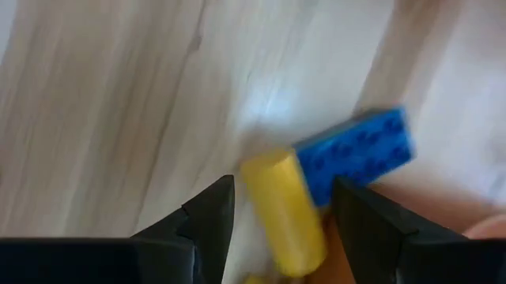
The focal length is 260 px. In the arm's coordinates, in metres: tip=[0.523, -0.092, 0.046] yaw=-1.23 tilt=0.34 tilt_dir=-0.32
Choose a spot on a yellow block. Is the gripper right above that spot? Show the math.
Yellow block: pixel (282, 213)
Where the gripper would land: (272, 180)
Error right in the image ≈ 0.006 m
Error up in the image ≈ -0.017 m
Image right, in the arm's axes = (cos(yaw), sin(yaw)) = (cos(-1.23), sin(-1.23)) = (0.334, -0.942)
Image up, in the arm's axes = (-sin(yaw), cos(yaw)) = (0.942, 0.334)
Move = error right * image right + error up * image up = 0.006 * (0.334, -0.942) + (-0.017) * (0.942, 0.334) = (-0.014, -0.011) m
Goal = tip + move = (0.523, -0.092) + (-0.014, -0.011) = (0.509, -0.103) m
Length of the move = sqrt((-0.014)^2 + (-0.011)^2) = 0.018 m
Lined up (within 0.02 m)? 0.018 < 0.02, so yes
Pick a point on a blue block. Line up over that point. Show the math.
Blue block: pixel (360, 154)
Where the gripper would land: (272, 180)
Error right in the image ≈ 0.049 m
Error up in the image ≈ 0.010 m
Image right, in the arm's axes = (cos(yaw), sin(yaw)) = (cos(-1.23), sin(-1.23)) = (0.334, -0.942)
Image up, in the arm's axes = (-sin(yaw), cos(yaw)) = (0.942, 0.334)
Move = error right * image right + error up * image up = 0.049 * (0.334, -0.942) + 0.010 * (0.942, 0.334) = (0.026, -0.043) m
Goal = tip + move = (0.523, -0.092) + (0.026, -0.043) = (0.549, -0.135) m
Length of the move = sqrt(0.026^2 + (-0.043)^2) = 0.050 m
Lined up to begin with (within 0.02 m)? 0.050 >= 0.02, so no
